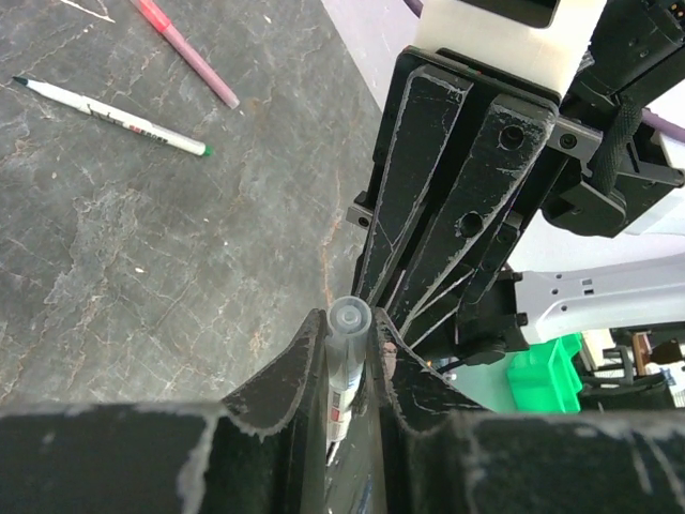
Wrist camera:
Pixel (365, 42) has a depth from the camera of 0.658 m.
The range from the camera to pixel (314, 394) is 0.080 m.
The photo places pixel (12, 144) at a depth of 0.264 m.
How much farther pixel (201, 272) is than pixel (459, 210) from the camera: 0.183 m.
